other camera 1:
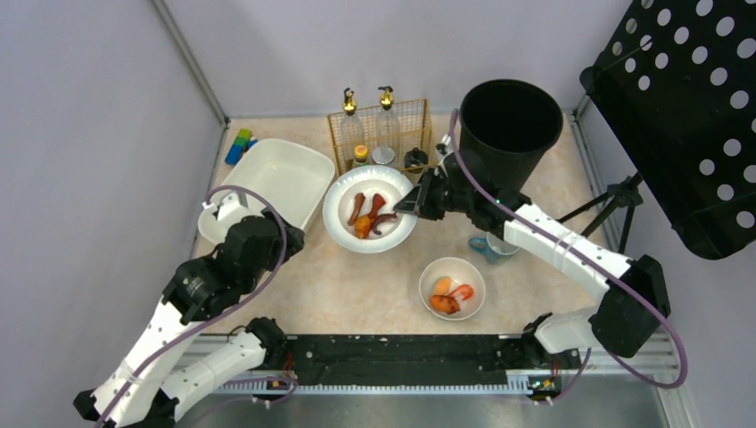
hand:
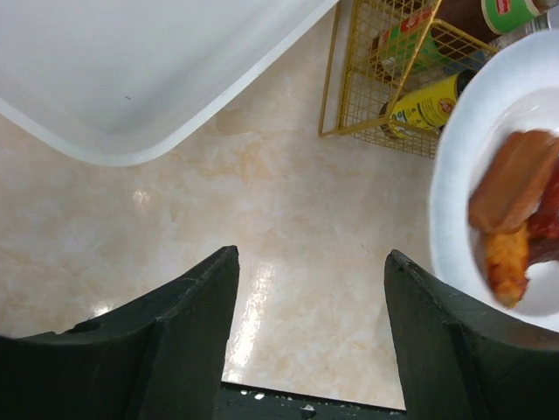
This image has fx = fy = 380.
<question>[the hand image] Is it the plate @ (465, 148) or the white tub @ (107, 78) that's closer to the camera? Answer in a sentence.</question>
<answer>The closer one is the plate.</answer>
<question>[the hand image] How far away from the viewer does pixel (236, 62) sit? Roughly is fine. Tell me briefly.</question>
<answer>355 millimeters, roughly.</answer>
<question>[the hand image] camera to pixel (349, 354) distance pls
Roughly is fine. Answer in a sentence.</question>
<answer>That's 435 millimeters.</answer>
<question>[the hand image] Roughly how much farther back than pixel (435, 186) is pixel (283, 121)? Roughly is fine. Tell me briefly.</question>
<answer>Looks like 209 millimeters.</answer>
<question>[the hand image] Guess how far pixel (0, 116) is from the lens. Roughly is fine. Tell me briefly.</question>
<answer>Estimated at 308 millimeters.</answer>
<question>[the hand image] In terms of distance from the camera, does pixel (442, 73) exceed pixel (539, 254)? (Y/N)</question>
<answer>Y.</answer>
